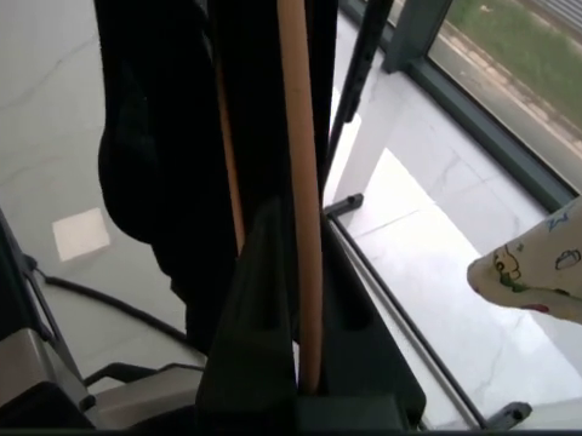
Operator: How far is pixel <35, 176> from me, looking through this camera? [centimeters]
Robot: 129.4 centimeters
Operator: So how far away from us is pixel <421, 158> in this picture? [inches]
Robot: 64.0 inches
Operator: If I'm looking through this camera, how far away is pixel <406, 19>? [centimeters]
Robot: 158.3 centimeters
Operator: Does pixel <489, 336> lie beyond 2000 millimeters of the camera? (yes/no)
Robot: no
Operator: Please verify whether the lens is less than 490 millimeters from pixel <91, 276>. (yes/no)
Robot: no
